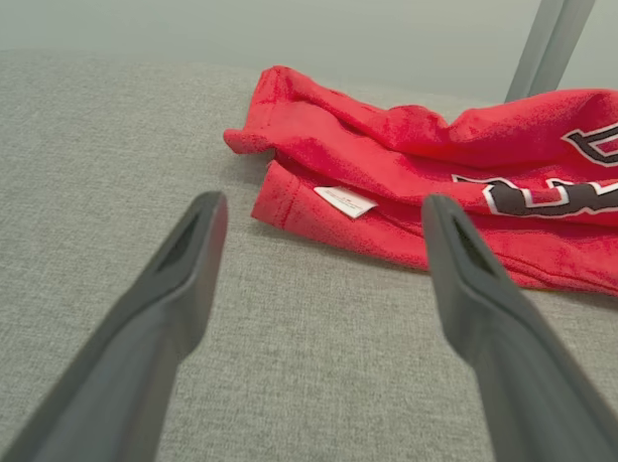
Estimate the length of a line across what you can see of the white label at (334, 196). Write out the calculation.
Physical size: about 2.9 cm
Edges: (315, 188), (366, 211)
Apparent size = sqrt((366 - 315)^2 + (211 - 188)^2) = 56 px
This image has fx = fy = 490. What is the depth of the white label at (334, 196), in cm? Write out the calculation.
Distance = focal length * physical size / apparent size = 490 * 2.9 / 56 = 25.4 cm
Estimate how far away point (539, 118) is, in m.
0.27
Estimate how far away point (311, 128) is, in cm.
28.3
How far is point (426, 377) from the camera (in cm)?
20.1
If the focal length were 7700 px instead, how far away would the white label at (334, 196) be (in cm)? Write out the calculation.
Distance = focal length * physical size / apparent size = 7700 * 2.9 / 56 = 398.8 cm
